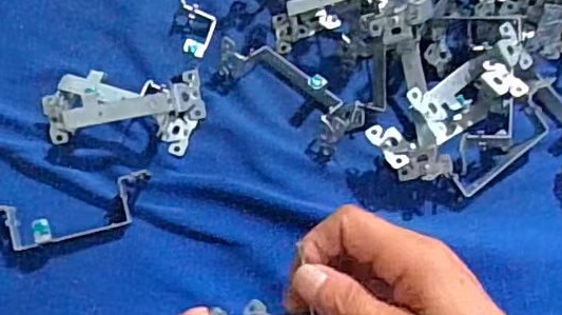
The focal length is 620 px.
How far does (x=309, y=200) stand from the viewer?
1.306 feet

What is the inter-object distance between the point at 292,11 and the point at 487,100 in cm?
14.5

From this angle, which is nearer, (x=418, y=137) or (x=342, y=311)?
(x=342, y=311)

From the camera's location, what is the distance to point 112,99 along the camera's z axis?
1.294ft

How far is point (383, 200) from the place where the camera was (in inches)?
15.68

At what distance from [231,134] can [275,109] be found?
3.6 cm

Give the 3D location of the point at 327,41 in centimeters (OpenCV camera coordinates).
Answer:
(3.4, -8.5, 45.3)

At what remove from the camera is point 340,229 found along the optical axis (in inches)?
12.20

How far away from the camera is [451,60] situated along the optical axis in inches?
17.09

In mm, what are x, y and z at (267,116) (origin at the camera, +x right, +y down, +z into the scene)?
(-10, -28, 426)

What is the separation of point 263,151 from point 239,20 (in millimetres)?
108

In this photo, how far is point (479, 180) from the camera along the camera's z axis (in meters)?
0.397

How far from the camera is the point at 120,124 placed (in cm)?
42.2

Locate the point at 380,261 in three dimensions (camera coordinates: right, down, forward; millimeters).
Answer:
(47, 49, 296)

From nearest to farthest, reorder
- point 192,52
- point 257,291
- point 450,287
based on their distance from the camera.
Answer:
point 450,287 → point 257,291 → point 192,52

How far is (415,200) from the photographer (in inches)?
15.77

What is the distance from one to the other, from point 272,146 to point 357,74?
8.2 cm

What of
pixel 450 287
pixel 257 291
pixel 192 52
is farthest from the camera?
pixel 192 52

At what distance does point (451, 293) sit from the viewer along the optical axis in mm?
278

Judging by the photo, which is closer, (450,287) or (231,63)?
(450,287)

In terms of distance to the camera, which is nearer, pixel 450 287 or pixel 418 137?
pixel 450 287

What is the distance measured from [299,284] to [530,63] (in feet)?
0.731

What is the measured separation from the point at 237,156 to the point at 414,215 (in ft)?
0.398
